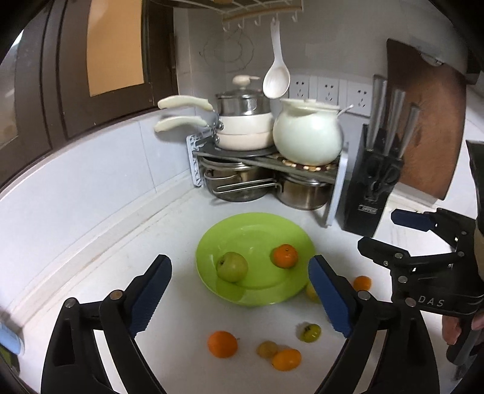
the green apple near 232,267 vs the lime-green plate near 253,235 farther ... lime-green plate
